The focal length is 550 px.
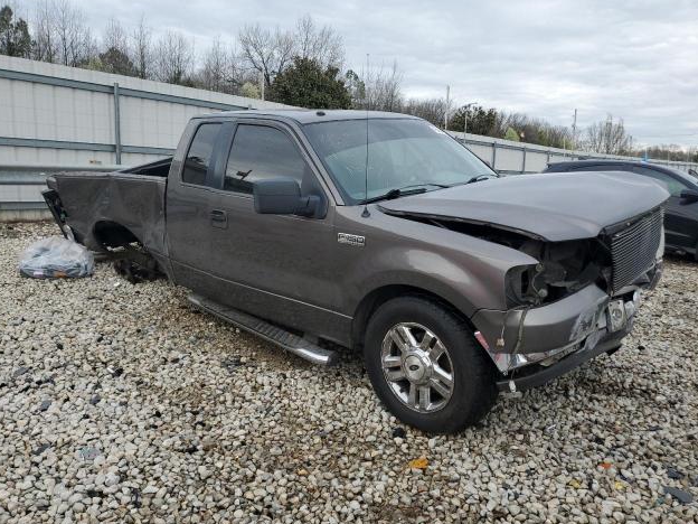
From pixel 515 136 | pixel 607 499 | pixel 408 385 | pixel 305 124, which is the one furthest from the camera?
pixel 515 136

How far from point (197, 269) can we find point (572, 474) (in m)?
3.21

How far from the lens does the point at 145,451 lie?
3082 mm

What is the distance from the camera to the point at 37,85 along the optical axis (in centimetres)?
980

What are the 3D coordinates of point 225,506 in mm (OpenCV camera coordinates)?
(-606, 1197, 2676)

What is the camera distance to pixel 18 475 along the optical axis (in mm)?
2851

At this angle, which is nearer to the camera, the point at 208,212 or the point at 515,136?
the point at 208,212

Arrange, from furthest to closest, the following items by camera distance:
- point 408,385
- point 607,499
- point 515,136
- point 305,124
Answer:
point 515,136 → point 305,124 → point 408,385 → point 607,499

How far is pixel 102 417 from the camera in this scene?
3.43 m

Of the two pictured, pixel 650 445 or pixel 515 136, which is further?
pixel 515 136

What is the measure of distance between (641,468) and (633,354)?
1752 millimetres

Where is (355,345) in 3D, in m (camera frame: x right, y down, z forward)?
(0.04, 0.55, 3.58)

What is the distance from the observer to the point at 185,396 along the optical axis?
3712 millimetres

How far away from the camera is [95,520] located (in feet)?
8.41

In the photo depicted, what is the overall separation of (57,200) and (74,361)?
3.41 meters

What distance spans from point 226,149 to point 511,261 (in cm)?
262

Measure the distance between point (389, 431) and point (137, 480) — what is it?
1.43m

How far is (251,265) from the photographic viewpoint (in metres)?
4.09

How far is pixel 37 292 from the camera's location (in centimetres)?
578

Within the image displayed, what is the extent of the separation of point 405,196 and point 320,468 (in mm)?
1720

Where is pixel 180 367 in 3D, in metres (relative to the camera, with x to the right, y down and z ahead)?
(-1.28, 0.80, 4.14)

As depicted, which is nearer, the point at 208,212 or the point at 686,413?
the point at 686,413

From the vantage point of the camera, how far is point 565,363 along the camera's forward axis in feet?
9.66
